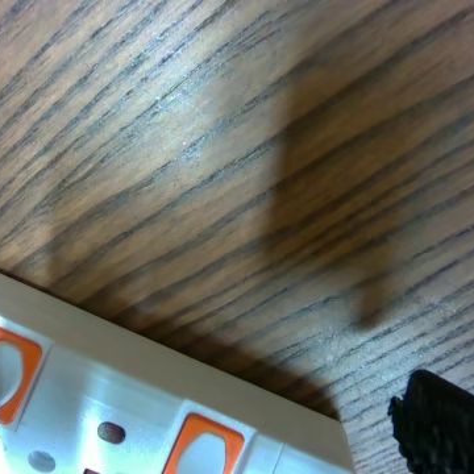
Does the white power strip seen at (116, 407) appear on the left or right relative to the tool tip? Left.
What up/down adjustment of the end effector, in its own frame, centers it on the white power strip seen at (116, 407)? 0.009 m down.
